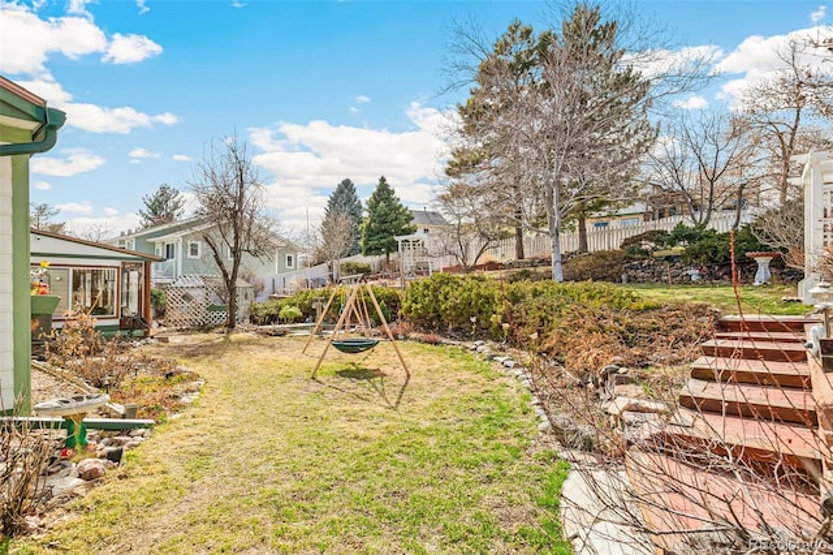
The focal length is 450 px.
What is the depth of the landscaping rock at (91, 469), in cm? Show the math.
Edges: (76, 469), (106, 469)
Actual span ≈ 24.6 cm
Span in the image = 106 - 76 = 30 px
Distance = focal length · actual span / span in the image = 450 · 24.6 / 30 = 369.0 cm
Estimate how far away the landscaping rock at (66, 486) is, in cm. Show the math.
Edges: (51, 485), (86, 482)
Actual span ≈ 26.7 cm
Span in the image = √((86 - 51)² + (485 - 482)²) = 35 px
Distance = focal length · actual span / span in the image = 450 · 26.7 / 35 = 343.3 cm
